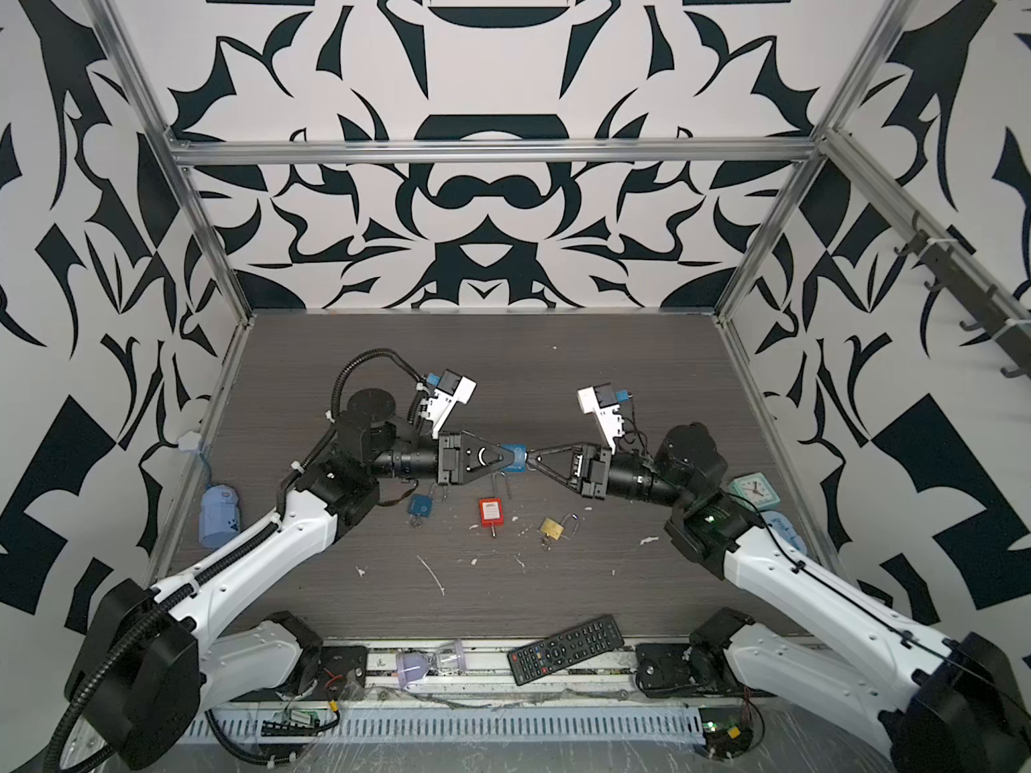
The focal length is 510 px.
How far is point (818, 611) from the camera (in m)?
0.488
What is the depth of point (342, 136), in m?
0.949
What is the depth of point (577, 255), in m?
1.174
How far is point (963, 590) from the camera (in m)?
0.683
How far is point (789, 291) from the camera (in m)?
1.054
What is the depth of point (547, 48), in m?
0.836
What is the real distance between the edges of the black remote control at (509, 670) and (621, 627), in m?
0.182
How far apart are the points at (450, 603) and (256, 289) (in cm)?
85.2
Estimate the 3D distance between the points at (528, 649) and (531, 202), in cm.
83.0
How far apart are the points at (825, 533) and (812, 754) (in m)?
0.387
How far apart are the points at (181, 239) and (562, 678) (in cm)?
106.6
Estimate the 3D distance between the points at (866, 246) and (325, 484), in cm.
94.2
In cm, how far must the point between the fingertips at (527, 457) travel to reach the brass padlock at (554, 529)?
28.6
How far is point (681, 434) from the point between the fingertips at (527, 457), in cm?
19.5
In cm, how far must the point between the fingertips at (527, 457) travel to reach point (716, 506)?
23.2
